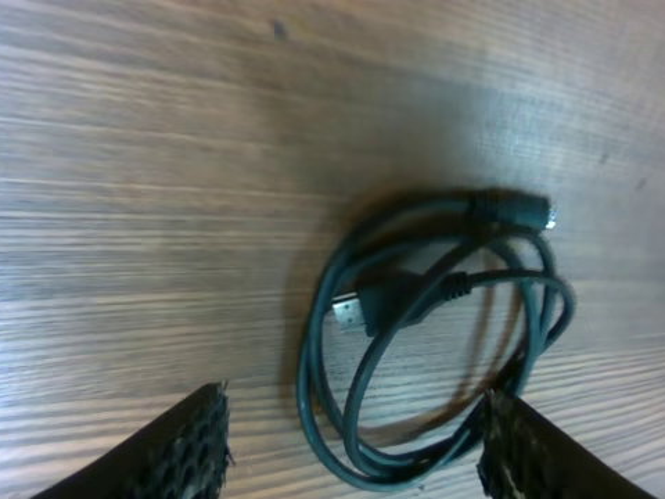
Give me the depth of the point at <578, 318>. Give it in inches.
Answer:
about 9.2 inches
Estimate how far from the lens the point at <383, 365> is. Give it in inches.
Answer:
about 7.5 inches
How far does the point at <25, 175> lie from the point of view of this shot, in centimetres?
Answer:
about 11.9 centimetres
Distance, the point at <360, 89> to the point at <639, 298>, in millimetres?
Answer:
about 218 millimetres
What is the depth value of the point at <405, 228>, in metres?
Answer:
about 0.169 metres
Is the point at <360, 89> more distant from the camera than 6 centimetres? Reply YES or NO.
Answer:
YES
